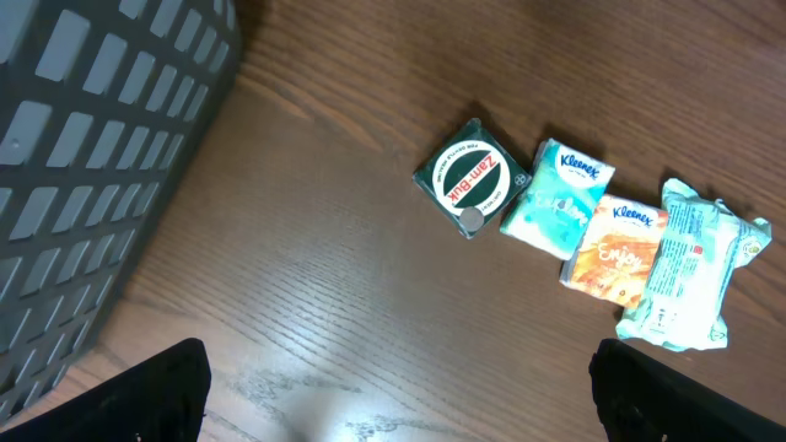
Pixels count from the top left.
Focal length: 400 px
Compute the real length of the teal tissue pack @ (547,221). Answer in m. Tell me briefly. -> Approximately 0.073 m.
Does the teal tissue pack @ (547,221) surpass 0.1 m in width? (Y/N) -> N.
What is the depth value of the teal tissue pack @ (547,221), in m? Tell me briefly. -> Roughly 0.280 m from the viewpoint.
